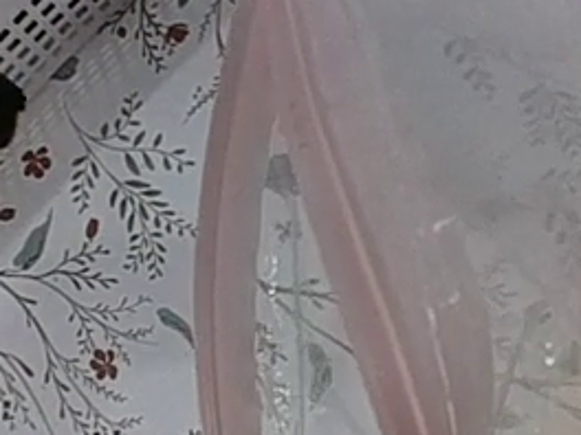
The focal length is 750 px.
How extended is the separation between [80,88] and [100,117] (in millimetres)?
21

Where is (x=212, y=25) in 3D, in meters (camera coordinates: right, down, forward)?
(-0.039, -0.092, 0.356)

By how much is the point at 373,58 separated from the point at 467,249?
0.320ft

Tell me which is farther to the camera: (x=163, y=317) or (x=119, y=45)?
(x=119, y=45)

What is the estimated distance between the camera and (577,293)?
0.29 metres

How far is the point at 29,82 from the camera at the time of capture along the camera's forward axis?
343 mm

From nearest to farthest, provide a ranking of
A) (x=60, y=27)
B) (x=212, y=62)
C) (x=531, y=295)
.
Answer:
1. (x=531, y=295)
2. (x=60, y=27)
3. (x=212, y=62)

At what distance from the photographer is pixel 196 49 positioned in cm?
35.5

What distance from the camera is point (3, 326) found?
1.115 ft

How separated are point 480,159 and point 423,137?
0.088ft

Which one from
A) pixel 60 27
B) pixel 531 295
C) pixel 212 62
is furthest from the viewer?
pixel 212 62

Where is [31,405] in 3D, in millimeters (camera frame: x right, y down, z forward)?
(-121, 86, 328)

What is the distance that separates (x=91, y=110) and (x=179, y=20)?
0.06 metres

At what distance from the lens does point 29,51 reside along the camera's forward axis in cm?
31.7

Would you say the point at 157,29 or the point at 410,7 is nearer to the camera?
the point at 410,7

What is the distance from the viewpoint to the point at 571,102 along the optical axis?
309mm

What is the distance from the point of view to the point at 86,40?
14.36 inches

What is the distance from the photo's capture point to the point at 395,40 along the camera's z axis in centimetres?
33.4

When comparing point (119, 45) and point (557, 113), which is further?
point (119, 45)

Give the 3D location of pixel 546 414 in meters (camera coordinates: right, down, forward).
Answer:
(0.099, 0.079, 0.277)

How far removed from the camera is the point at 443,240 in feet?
1.00

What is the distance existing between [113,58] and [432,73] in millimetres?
157

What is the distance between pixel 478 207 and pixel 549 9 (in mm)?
102
